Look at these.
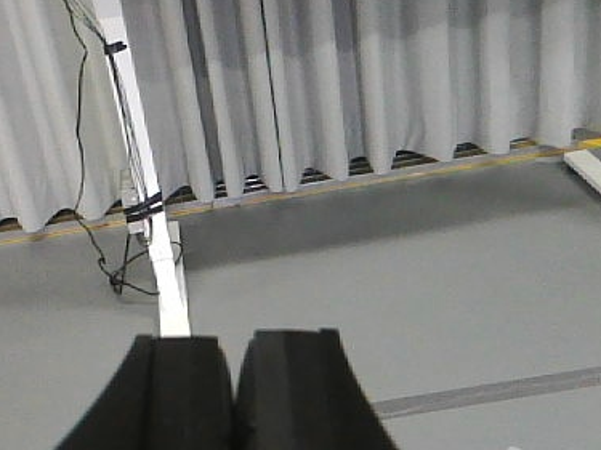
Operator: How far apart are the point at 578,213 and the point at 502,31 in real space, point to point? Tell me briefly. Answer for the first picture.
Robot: Estimated: 1.5 feet.
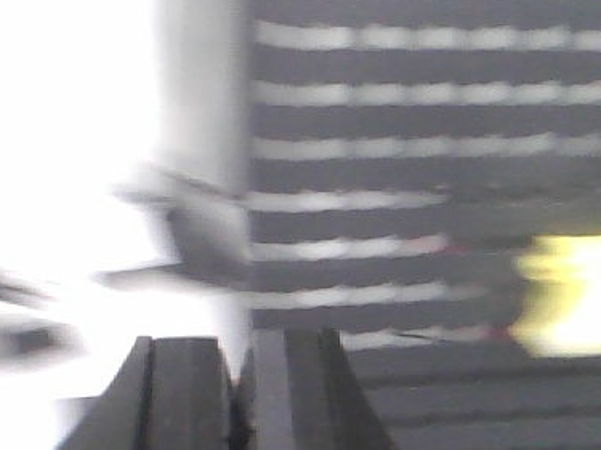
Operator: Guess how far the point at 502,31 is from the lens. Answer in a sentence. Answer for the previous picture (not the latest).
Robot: I'd say 6.4 feet.
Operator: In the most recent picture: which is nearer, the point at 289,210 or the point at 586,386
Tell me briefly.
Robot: The point at 289,210.
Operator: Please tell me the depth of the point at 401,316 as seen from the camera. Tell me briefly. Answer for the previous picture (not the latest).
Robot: Roughly 5.3 feet from the viewpoint.
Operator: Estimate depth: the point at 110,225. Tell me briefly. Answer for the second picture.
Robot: Looks like 0.8 feet.
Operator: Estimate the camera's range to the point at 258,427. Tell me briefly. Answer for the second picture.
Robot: Looks like 0.3 feet.
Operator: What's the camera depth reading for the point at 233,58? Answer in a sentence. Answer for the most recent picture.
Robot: I'd say 0.8 feet.
